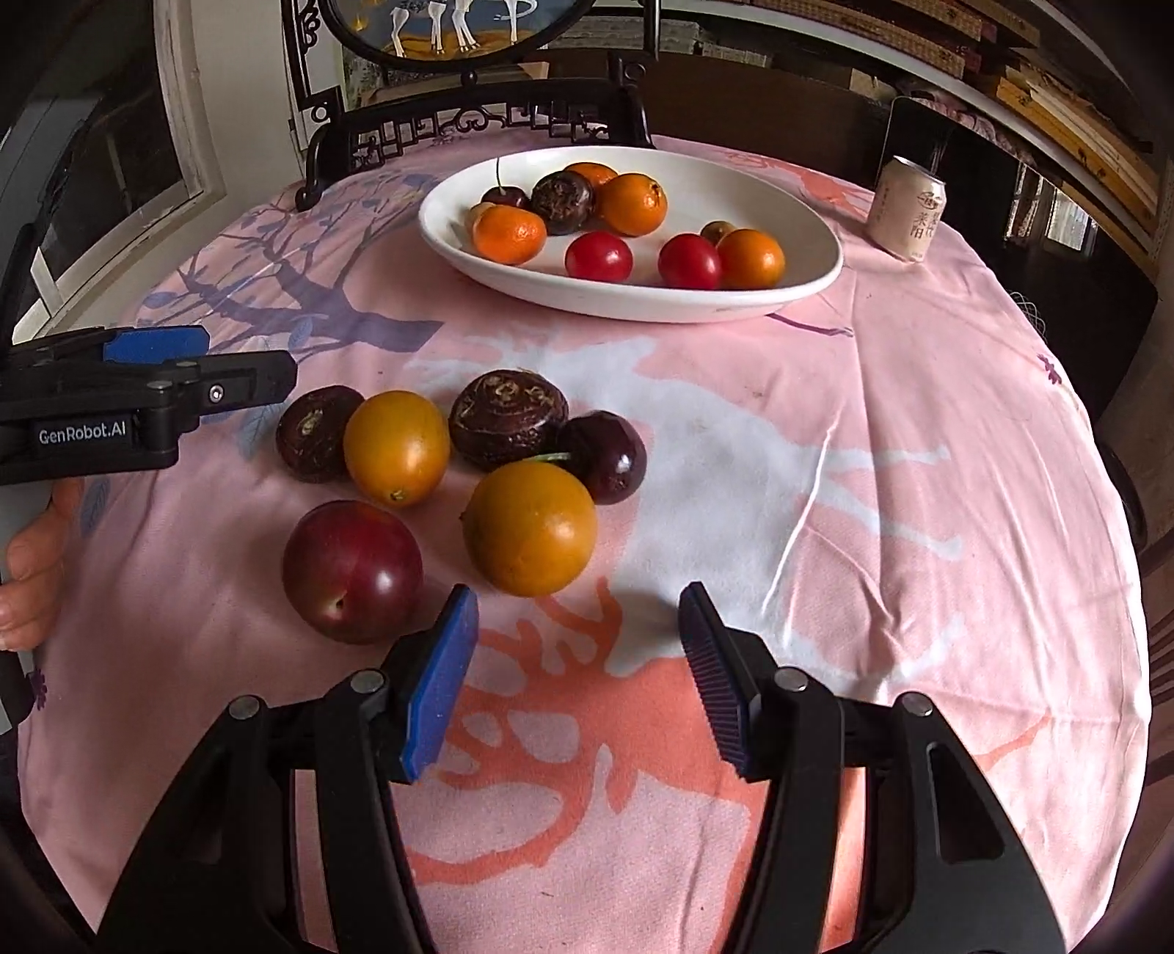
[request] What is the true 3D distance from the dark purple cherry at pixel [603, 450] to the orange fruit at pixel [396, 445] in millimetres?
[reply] 62 mm.
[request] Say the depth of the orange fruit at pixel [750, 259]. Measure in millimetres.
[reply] 190 mm.
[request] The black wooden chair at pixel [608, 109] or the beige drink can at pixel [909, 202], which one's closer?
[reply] The beige drink can.
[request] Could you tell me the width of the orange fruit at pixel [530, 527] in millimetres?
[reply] 35 mm.
